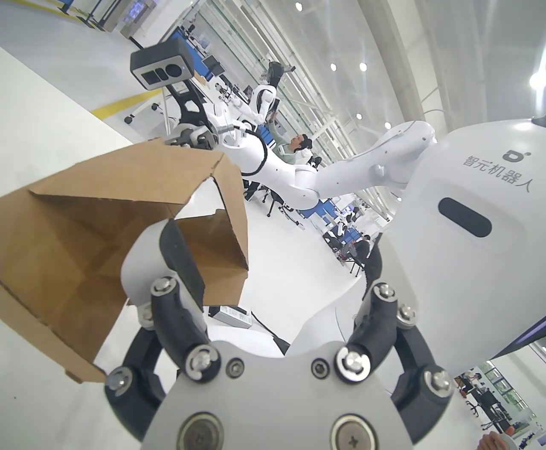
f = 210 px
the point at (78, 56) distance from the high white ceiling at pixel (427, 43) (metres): 5.480
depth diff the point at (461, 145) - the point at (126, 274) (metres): 0.182
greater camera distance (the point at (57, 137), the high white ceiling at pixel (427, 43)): high white ceiling at pixel (427, 43)
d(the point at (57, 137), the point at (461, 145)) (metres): 0.657
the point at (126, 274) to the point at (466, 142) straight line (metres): 0.380
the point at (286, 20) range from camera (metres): 4.461
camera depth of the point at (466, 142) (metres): 0.256
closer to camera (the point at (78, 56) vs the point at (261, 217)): point at (78, 56)
